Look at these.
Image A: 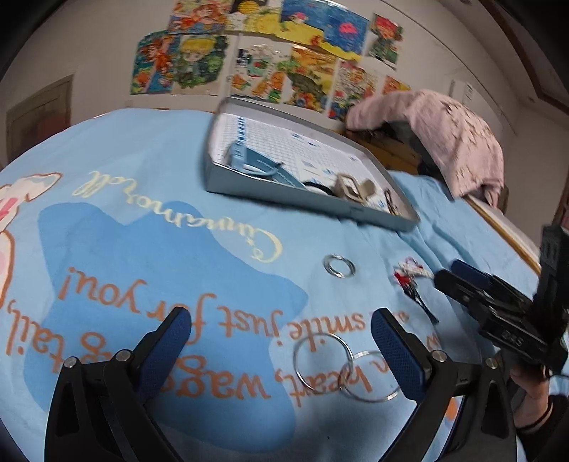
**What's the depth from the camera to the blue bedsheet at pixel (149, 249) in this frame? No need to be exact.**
Around 13 cm.

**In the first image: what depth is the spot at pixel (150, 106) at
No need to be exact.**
The camera is 81 cm from the spot at pixel (150, 106).

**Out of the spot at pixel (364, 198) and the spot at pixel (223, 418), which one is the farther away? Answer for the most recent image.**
The spot at pixel (364, 198), it's more distant.

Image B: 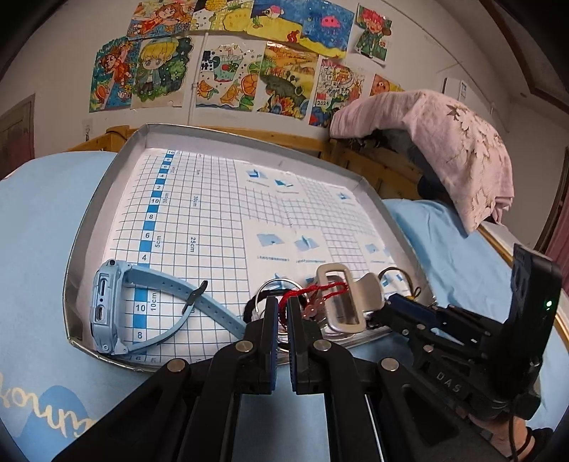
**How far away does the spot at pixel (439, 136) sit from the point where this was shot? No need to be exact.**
The camera is 41 cm from the spot at pixel (439, 136).

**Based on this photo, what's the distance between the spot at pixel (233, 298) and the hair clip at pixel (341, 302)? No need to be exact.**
Just about 8 cm.

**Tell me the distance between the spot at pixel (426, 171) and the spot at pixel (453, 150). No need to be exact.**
Best guess: 12 cm.

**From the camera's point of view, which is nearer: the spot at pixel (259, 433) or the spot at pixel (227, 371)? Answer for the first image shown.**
The spot at pixel (259, 433) is closest.

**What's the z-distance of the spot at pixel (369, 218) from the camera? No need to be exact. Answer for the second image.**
Roughly 33 cm.

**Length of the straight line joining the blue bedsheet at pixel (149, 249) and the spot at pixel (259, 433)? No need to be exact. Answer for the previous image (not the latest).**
13 cm

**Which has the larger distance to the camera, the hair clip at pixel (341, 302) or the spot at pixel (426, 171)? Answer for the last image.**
The farther one is the spot at pixel (426, 171).

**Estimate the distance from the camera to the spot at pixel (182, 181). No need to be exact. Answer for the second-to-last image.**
That's 20 cm.

